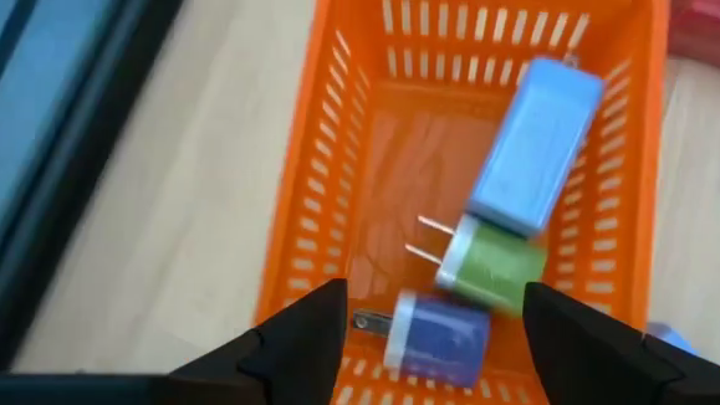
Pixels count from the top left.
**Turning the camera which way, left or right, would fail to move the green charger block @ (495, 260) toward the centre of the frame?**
Left

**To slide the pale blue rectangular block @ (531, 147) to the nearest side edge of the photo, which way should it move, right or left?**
Right

